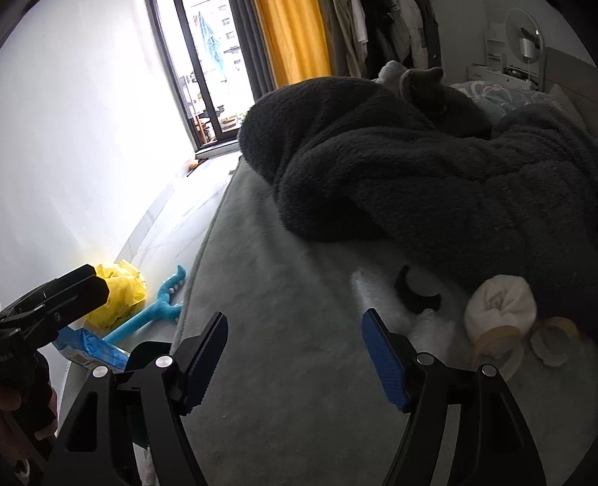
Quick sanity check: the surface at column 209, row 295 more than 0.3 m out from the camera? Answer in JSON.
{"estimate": false}
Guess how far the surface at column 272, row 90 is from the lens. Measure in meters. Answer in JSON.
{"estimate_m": 1.499}
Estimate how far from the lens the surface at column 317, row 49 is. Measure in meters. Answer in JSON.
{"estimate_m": 1.314}
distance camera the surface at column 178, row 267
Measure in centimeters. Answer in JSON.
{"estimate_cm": 91.5}
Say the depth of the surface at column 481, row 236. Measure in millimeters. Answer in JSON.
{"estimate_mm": 165}
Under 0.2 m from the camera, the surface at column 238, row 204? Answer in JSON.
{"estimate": false}
